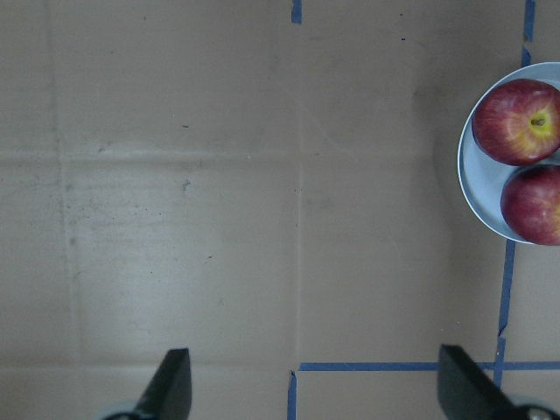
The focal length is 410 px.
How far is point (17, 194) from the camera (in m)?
0.432
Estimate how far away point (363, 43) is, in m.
0.411
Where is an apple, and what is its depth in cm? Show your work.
Location: (516, 120)
Opposite edges: (515, 80), (515, 164)
Apparent span = 164 - 80 = 84 px
Actual span ~ 7.7 cm
Distance from the camera = focal length * actual span / apparent span = 410 * 7.7 / 84 = 37.6 cm
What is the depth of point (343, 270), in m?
0.448
